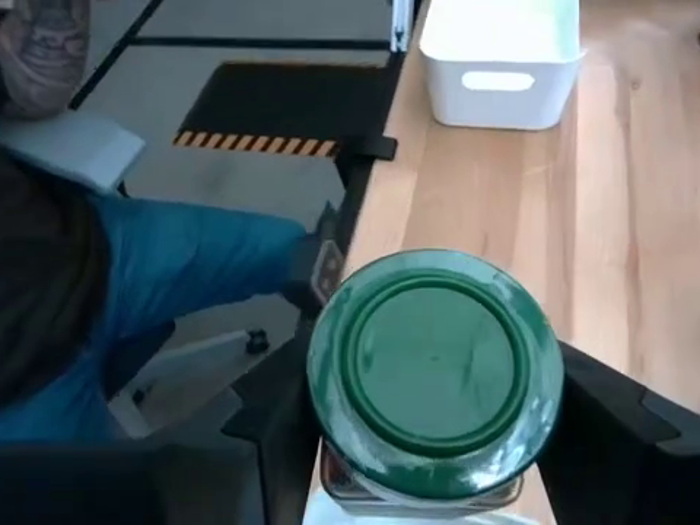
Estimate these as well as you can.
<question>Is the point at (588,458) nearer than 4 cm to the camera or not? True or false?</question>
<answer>false</answer>
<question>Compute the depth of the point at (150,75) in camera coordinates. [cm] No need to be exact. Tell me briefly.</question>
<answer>About 200 cm.</answer>
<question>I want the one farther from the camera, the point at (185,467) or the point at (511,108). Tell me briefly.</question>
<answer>It's the point at (511,108).</answer>
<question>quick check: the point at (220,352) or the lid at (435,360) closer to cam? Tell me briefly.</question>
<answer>Closer: the lid at (435,360)</answer>
